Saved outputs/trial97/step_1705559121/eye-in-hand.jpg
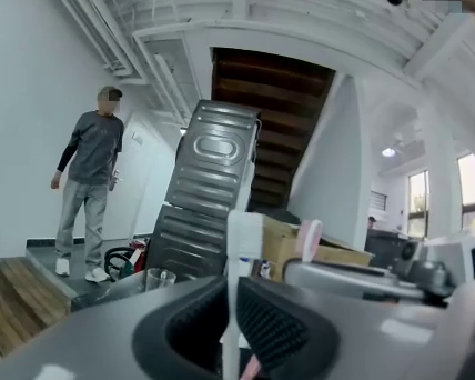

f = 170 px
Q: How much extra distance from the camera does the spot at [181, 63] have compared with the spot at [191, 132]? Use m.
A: Around 0.62 m.
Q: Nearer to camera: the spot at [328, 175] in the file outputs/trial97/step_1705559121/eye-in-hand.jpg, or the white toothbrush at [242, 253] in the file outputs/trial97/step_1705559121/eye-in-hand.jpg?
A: The white toothbrush at [242, 253] in the file outputs/trial97/step_1705559121/eye-in-hand.jpg.
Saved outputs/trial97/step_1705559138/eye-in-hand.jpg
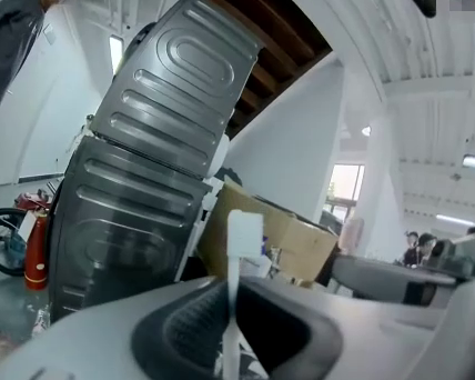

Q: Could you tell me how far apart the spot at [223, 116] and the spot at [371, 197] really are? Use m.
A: Around 1.67 m.
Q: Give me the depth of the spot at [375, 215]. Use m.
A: Around 1.39 m.
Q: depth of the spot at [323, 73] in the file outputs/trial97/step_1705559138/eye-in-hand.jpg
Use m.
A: Around 1.41 m.
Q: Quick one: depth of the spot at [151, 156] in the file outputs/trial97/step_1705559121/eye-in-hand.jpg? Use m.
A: Around 2.94 m.
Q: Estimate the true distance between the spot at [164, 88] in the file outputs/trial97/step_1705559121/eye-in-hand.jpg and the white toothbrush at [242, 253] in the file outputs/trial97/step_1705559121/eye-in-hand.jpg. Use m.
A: Around 2.45 m.
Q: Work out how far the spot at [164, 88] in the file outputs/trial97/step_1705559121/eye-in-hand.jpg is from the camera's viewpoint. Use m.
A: Around 1.89 m.
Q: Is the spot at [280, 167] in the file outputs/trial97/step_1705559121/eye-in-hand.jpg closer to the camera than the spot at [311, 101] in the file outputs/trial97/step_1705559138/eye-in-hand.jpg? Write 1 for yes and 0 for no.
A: 0
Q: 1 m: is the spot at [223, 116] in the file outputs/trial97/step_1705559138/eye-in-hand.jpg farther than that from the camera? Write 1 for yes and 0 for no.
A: 0
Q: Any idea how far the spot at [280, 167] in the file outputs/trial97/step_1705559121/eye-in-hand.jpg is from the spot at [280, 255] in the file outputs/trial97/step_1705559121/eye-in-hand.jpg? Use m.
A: Around 1.85 m.
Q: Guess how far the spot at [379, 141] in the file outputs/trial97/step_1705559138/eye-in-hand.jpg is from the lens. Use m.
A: Around 1.53 m.
